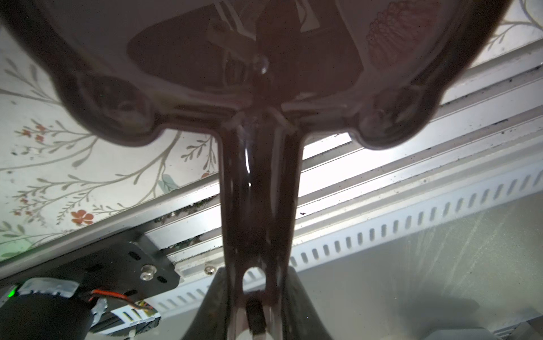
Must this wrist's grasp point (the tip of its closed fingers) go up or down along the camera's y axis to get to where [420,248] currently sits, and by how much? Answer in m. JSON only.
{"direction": "down", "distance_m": 0.027}

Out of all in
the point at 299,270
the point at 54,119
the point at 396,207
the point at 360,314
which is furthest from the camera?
the point at 360,314

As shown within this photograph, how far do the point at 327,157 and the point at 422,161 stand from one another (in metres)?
0.077

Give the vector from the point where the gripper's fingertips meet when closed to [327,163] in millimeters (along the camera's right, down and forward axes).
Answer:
(53, -55, 44)

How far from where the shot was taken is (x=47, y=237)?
0.145 metres

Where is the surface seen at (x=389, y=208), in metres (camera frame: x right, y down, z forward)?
(0.116, 0.032, 0.165)

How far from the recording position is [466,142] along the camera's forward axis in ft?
0.464

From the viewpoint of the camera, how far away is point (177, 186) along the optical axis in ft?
0.441

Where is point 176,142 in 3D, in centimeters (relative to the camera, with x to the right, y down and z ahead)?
(-4.9, -1.6, 11.9)

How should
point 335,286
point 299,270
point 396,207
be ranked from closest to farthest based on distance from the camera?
point 396,207 → point 299,270 → point 335,286

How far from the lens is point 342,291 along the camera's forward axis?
0.752ft

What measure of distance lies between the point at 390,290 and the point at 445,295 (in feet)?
0.320

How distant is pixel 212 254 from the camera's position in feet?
0.559

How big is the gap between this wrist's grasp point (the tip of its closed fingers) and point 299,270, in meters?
0.123

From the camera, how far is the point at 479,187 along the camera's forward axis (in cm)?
16.3

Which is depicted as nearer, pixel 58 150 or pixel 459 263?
pixel 58 150

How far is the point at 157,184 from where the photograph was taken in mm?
132

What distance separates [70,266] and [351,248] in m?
0.244

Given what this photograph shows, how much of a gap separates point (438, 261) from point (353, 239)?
126 millimetres

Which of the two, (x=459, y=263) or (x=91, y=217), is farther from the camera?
(x=459, y=263)

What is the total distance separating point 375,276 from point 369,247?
5.8 cm

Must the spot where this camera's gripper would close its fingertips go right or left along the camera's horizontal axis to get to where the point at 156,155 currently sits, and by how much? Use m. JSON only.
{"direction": "left", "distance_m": 0.062}

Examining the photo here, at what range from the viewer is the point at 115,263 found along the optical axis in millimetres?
162

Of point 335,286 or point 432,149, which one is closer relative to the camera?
point 432,149

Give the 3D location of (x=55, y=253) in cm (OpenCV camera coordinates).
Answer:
(-15.5, 6.1, 14.8)

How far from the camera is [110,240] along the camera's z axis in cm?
14.7

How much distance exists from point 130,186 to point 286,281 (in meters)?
0.116
